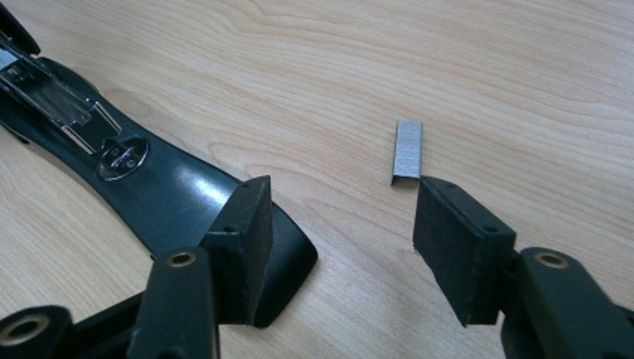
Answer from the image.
To fit around the staple strip seen at (408, 150), the fingers should spread 0.013 m.
